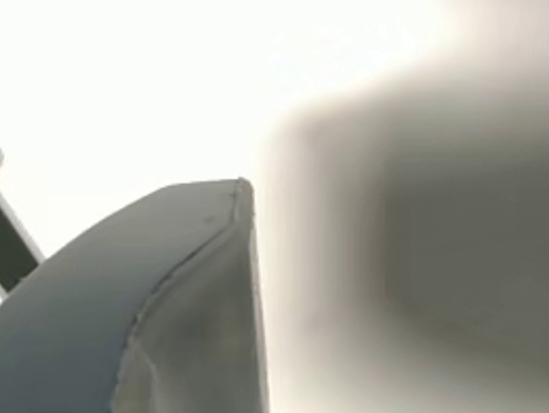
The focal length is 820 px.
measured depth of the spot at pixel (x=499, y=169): 198 millimetres.
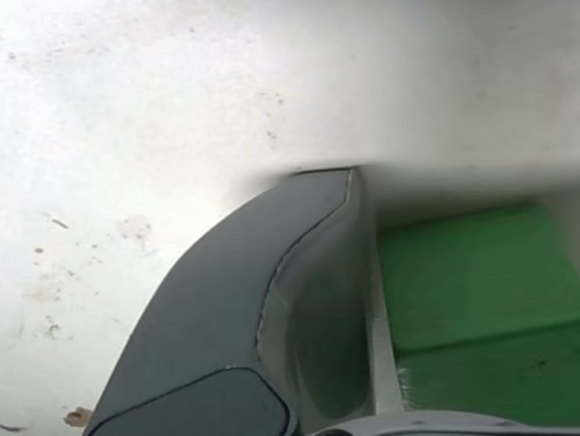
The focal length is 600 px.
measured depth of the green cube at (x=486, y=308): 116 millimetres.
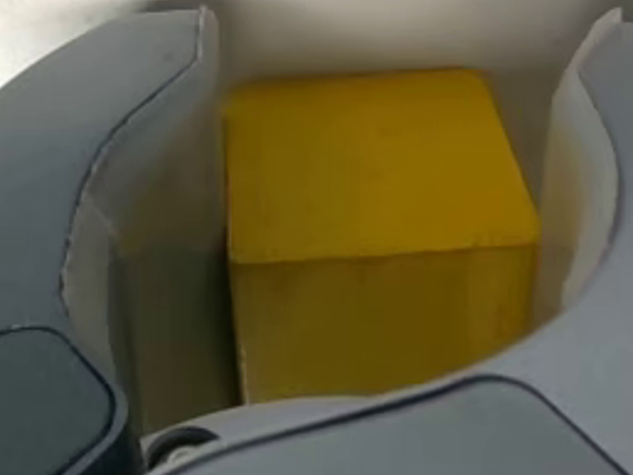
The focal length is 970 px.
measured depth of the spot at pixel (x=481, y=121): 139 millimetres.
